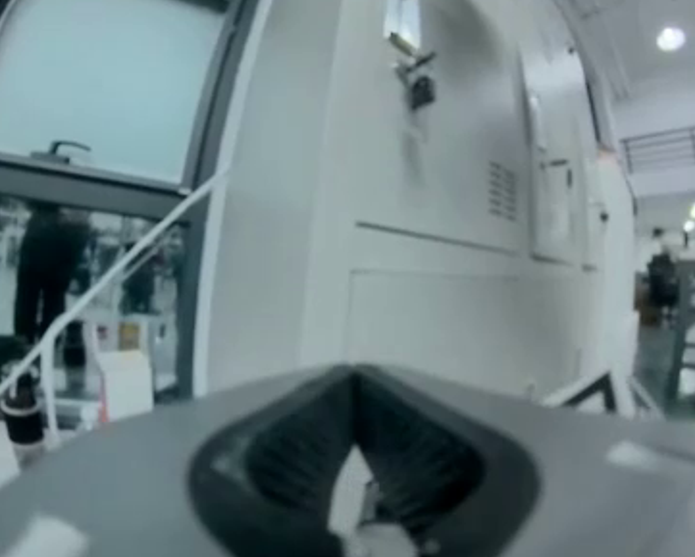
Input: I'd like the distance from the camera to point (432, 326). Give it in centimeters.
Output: approximately 24.3 centimeters
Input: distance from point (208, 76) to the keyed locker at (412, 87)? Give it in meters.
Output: approximately 0.803 meters
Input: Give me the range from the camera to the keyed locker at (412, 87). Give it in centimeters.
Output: approximately 20.6 centimeters
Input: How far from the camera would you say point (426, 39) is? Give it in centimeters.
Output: approximately 21.8 centimeters
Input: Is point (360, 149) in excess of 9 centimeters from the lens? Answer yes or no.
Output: yes
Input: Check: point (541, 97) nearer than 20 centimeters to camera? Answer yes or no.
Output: no
